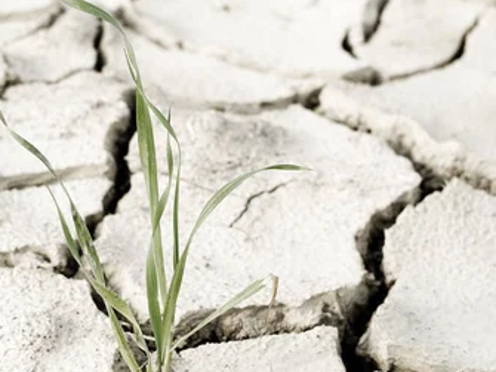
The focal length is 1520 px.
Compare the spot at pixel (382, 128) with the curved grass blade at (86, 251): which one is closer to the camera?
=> the curved grass blade at (86, 251)
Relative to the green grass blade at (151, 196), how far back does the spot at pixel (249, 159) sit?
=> 17.0 cm
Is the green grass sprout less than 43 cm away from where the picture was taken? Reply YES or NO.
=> NO
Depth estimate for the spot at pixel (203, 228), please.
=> 70.8 cm
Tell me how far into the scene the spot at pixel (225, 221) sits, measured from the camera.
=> 71.3 cm
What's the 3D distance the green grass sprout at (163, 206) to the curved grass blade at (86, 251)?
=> 4.3 cm
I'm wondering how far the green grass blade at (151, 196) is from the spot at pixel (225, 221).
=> 13.6 cm
